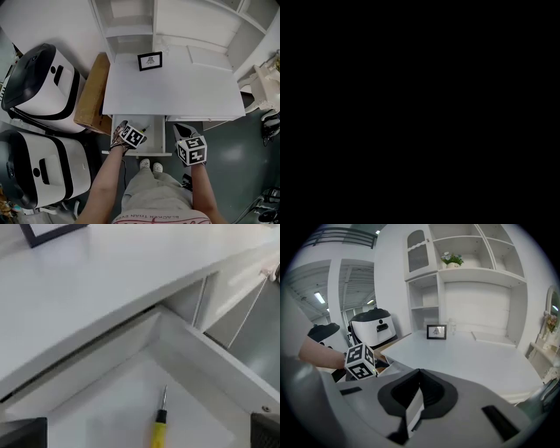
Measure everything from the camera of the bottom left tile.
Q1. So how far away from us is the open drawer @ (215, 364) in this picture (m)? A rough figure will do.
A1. 0.25

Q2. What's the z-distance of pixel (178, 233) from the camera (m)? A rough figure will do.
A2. 0.26

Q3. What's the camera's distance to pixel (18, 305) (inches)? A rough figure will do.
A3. 5

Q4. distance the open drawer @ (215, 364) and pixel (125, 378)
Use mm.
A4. 168

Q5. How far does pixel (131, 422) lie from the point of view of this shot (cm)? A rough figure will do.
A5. 25

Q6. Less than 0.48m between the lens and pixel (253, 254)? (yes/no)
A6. Yes

